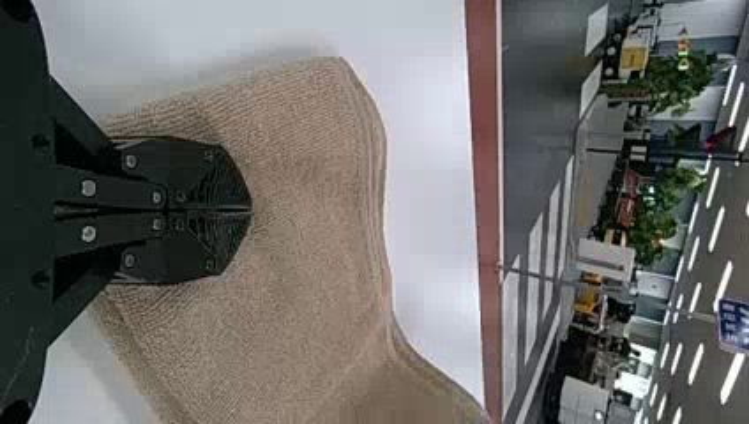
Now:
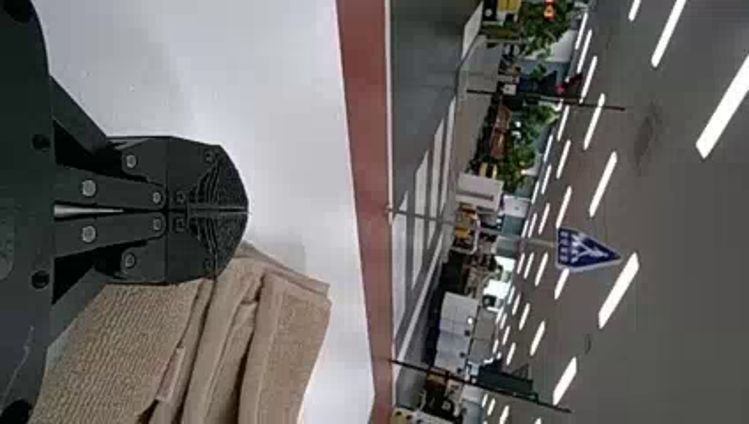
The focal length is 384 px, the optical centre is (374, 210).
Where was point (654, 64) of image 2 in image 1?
out of view
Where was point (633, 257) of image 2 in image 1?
out of view
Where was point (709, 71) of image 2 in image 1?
out of view
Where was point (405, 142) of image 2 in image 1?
[518, 198]
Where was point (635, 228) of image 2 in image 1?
out of view
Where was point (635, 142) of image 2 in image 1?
out of view
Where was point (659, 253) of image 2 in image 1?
out of view
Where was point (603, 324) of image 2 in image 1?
out of view
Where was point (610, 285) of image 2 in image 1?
out of view
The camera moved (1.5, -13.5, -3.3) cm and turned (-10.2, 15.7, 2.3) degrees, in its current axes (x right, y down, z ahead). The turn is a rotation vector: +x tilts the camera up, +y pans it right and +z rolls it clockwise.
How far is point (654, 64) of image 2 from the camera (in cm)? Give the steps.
In image 1: out of view, so can't triangulate
Depth ≈ 524.1 cm
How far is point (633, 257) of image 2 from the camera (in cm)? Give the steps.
In image 1: out of view, so can't triangulate
Depth ≈ 469.9 cm
